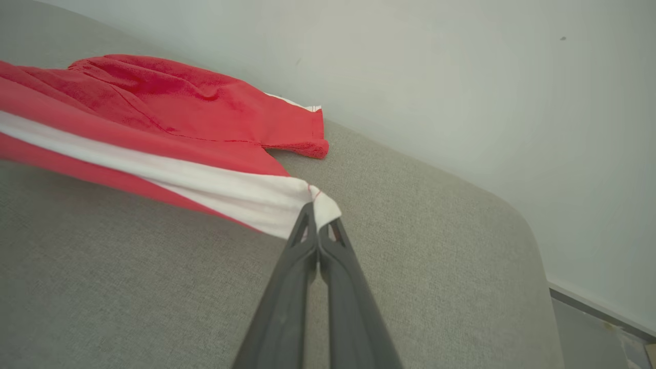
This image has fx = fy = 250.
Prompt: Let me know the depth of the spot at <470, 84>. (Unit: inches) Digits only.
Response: 16.5

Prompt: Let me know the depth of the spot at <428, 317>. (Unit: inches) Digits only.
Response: 10.3

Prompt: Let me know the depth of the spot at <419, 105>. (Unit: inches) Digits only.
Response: 18.5

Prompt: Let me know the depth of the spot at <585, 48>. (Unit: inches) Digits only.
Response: 13.1

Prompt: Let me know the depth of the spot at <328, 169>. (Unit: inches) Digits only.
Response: 13.9

